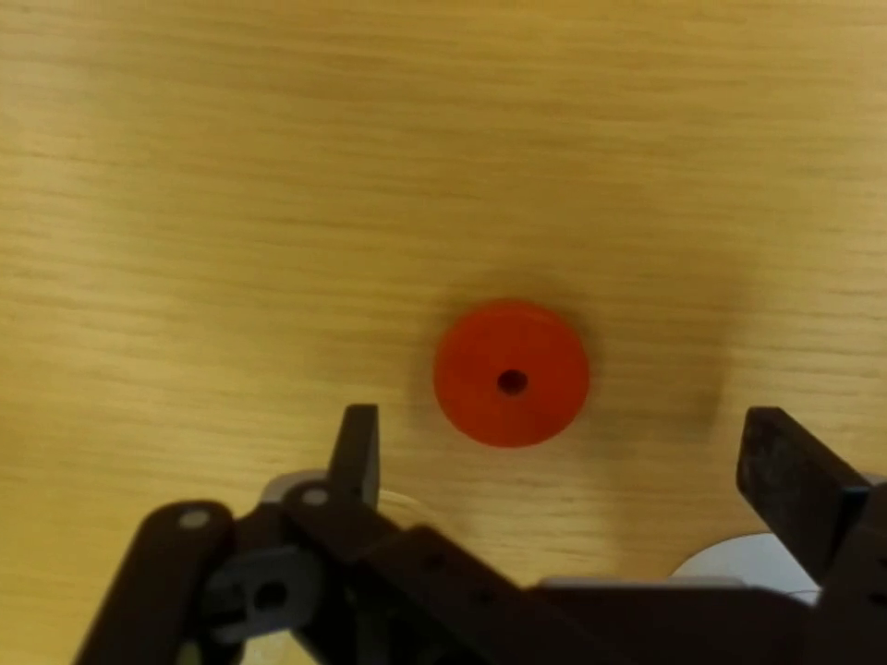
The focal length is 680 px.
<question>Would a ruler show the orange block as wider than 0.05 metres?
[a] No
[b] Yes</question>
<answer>[a]</answer>
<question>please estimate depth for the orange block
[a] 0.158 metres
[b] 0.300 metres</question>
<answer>[a]</answer>
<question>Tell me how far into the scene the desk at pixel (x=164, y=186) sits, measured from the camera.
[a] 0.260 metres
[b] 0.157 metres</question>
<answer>[b]</answer>
